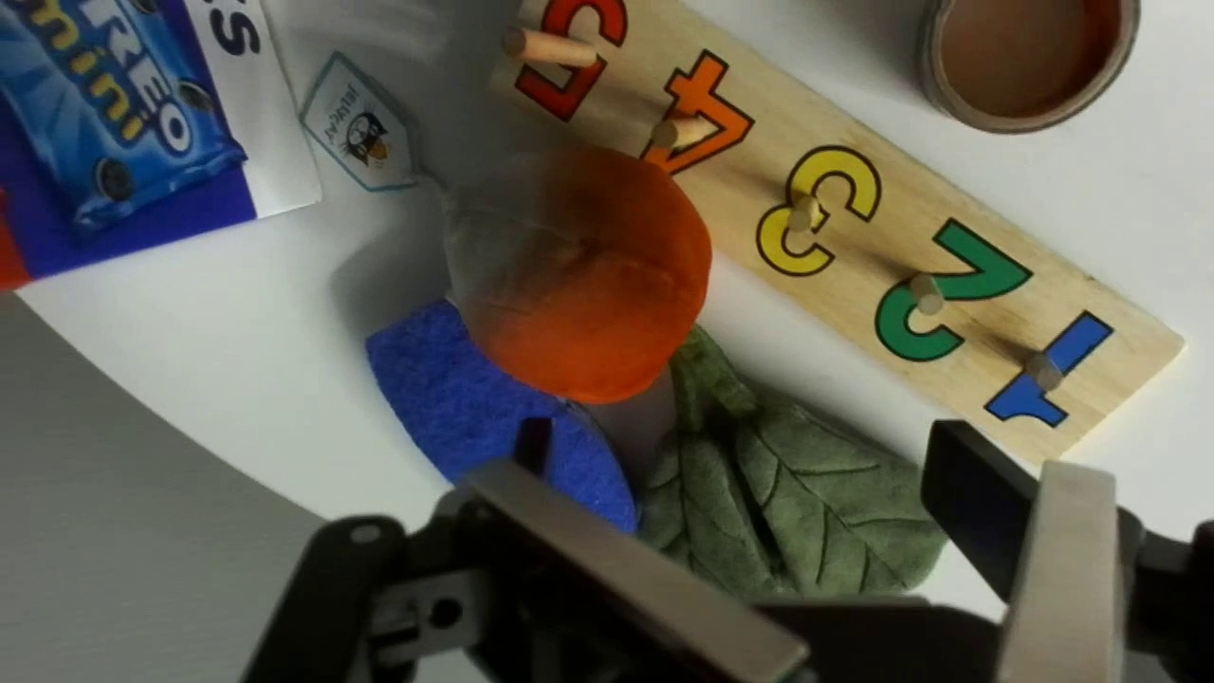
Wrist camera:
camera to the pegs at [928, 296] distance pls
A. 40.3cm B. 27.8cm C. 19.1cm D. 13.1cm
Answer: C.
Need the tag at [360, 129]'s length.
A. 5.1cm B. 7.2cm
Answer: A.
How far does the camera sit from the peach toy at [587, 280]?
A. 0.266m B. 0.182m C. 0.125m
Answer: B.
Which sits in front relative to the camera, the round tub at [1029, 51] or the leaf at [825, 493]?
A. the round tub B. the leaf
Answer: A.
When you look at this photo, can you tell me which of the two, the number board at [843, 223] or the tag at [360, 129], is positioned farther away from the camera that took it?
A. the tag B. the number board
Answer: A.
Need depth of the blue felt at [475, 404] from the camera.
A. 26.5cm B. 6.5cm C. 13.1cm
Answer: A.
